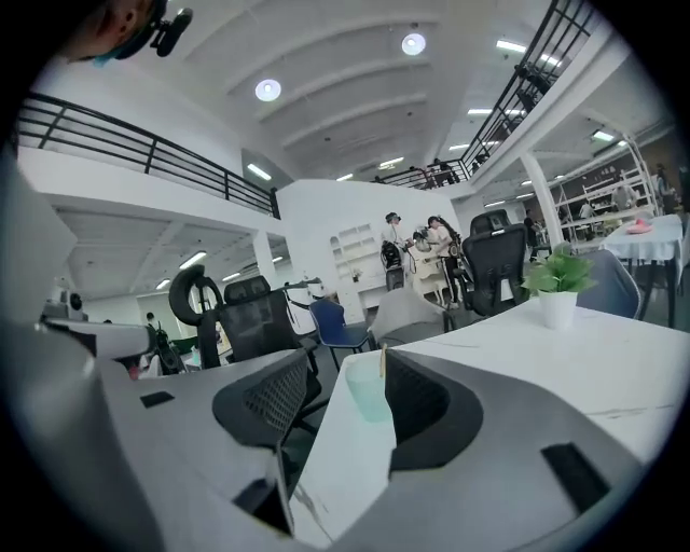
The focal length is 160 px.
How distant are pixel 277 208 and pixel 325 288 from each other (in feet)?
8.891

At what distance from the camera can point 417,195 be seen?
3.976 metres

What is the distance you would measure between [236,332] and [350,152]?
6435mm

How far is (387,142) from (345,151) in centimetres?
161.6

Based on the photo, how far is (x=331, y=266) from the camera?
407.0 centimetres

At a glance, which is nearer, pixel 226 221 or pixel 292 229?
pixel 226 221

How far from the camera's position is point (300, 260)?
415.6 cm

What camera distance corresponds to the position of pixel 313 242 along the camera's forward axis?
163.79 inches

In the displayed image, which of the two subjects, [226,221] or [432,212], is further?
[432,212]

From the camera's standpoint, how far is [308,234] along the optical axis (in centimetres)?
418.2

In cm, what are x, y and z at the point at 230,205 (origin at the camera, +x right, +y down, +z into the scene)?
(-224.3, -134.8, 272.8)

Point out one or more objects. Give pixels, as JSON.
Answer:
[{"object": "cup", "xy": [367, 395]}, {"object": "thin spoon", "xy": [383, 361]}]

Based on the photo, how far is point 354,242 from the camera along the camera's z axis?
13.251 ft

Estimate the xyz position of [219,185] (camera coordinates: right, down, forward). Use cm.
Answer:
(-268.5, -189.7, 278.6)

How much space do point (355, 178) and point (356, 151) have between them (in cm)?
103.2

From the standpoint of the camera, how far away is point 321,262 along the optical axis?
4103 millimetres

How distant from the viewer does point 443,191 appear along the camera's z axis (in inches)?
160.59
